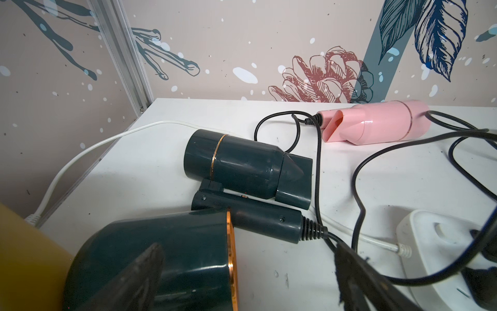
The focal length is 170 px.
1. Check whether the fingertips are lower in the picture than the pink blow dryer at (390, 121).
Yes.
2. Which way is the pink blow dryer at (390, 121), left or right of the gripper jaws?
Pretty sure it's right.
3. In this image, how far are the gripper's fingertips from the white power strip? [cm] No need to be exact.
approx 20 cm
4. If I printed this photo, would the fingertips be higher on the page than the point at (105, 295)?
Yes.
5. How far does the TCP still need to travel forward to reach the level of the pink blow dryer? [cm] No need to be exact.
About 20 cm.
